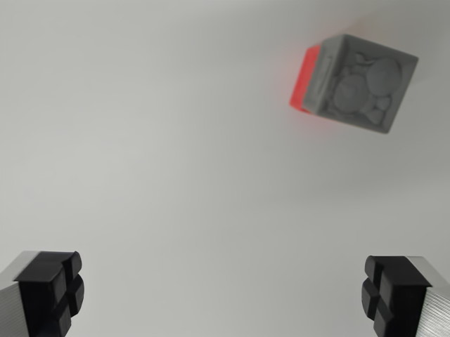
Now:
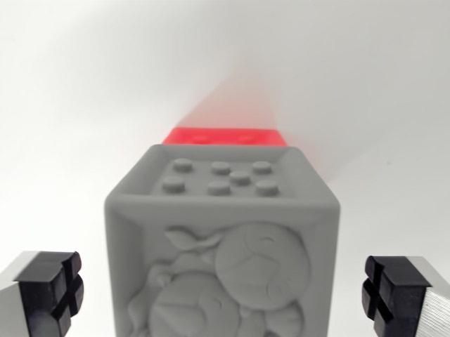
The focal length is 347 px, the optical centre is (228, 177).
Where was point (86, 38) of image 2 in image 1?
out of view
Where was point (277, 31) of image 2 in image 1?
[379, 16]
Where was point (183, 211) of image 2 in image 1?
[366, 47]
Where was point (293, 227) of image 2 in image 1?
[400, 63]
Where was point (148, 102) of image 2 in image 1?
[299, 34]
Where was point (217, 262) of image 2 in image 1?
[368, 70]
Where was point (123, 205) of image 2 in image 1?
[348, 38]
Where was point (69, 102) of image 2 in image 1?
[259, 22]
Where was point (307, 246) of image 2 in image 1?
[402, 71]
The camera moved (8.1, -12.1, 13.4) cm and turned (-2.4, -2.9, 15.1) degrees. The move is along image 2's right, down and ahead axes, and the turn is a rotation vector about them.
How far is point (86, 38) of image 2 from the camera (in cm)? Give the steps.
Same point in image 1: out of view, so can't triangulate
Estimated depth ≈ 15.9 cm
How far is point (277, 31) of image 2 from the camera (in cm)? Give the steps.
Same point in image 1: (379, 16)
Lens distortion: small
Without the rotation = (379, 16) rotated by (2.4, 2.9, -15.1) degrees = (352, -43)
Disparity in x = 352 - 277 = 75 px
Pixels from centre = 352 - 228 = 124 px
Depth = (focal length * move right - pixels from centre * move ahead) / disparity = (347 * 8.1 - 124 * 13.4) / 75 = (2810.7 - 1661.6) / 75 = 1149.1 / 75 = 15.3 cm
